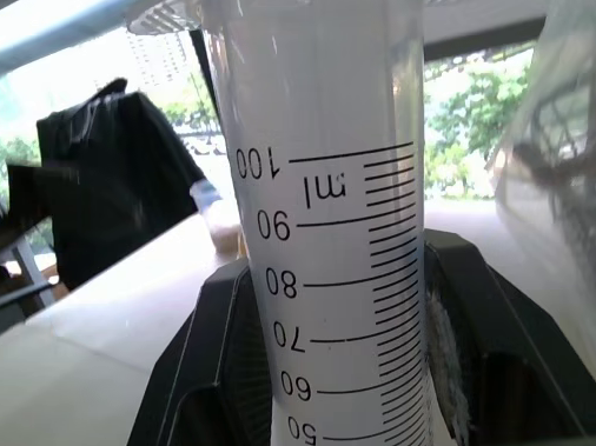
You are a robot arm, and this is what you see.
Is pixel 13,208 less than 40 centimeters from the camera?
yes
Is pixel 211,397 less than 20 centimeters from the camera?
yes
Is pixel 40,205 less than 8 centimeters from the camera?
no
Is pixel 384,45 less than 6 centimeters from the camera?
no
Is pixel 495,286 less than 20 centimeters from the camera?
yes
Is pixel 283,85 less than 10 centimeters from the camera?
yes
